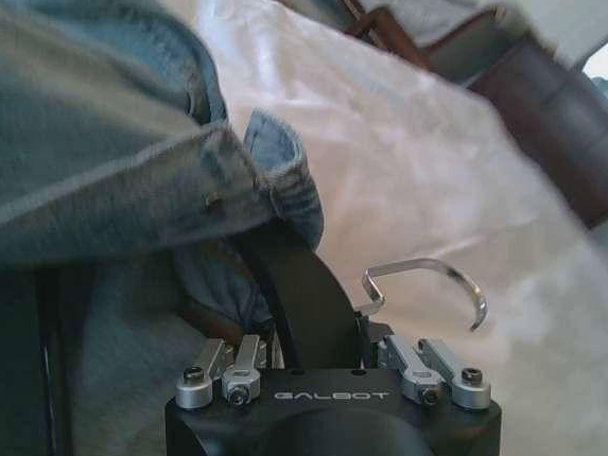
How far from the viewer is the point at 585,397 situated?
1.636 ft

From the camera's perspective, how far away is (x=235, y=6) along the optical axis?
486 millimetres

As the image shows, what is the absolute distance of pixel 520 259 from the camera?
651mm

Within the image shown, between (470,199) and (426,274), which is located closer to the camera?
(426,274)

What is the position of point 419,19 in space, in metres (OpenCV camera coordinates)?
(0.746, -1.347, 2.703)

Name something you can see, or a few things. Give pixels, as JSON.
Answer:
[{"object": "clothes hanger", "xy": [302, 297]}]

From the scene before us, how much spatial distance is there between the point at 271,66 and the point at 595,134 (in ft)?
8.179

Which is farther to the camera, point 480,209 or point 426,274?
point 480,209

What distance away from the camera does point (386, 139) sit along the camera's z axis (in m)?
0.585

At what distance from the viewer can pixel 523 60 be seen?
2.490 metres

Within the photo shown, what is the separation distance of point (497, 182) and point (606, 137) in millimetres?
1978

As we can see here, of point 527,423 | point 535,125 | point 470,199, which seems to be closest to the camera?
point 527,423

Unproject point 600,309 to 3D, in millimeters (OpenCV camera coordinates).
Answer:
(586, 161, 819)

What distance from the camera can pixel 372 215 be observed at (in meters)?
0.417

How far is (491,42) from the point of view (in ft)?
8.654

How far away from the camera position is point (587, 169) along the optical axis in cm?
234.2

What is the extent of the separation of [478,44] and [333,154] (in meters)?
2.665

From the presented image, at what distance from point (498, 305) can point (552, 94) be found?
2.436 meters
